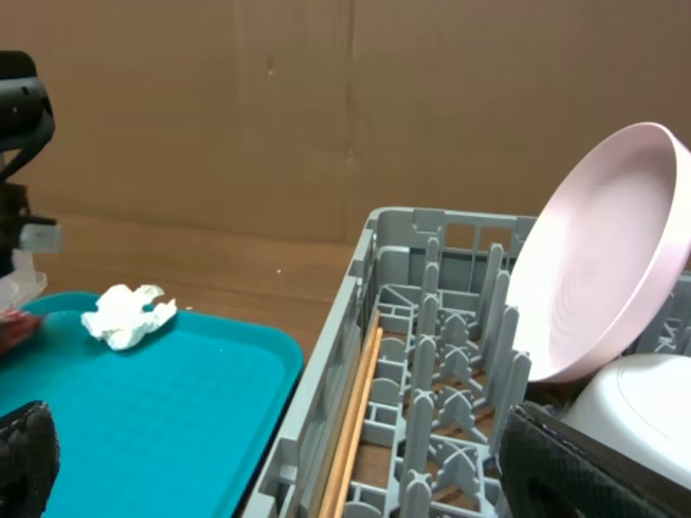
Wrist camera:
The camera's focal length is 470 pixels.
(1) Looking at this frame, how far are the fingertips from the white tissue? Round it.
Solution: 35 cm
